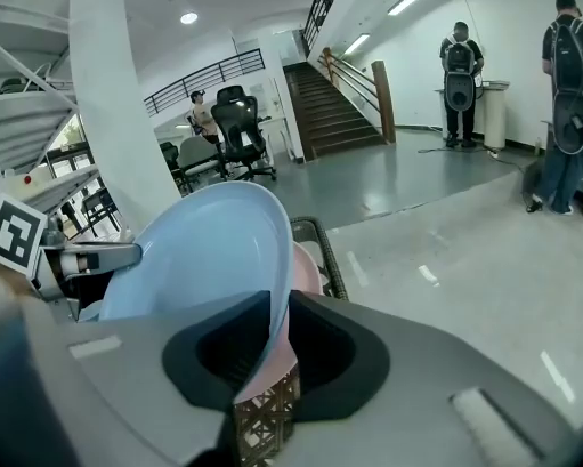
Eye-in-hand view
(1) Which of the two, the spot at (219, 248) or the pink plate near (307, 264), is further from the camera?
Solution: The pink plate near (307, 264) sits farther back.
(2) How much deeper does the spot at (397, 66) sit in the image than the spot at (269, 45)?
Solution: Approximately 0.80 m.
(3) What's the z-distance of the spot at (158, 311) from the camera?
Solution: 0.17 m or so.
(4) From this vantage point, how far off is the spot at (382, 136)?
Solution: Depth: 2.29 m.
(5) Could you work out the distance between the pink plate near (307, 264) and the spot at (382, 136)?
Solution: My estimate is 2.96 m.
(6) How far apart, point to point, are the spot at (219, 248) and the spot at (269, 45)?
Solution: The distance is about 2.80 m.
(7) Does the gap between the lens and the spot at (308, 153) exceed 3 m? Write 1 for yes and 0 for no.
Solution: 0
